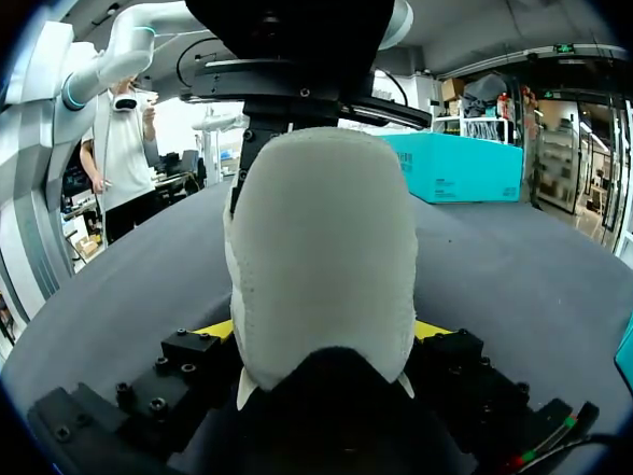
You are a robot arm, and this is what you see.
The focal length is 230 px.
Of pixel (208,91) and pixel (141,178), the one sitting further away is pixel (141,178).
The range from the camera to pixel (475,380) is 4.8 centimetres.
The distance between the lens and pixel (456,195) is 39.4 centimetres.
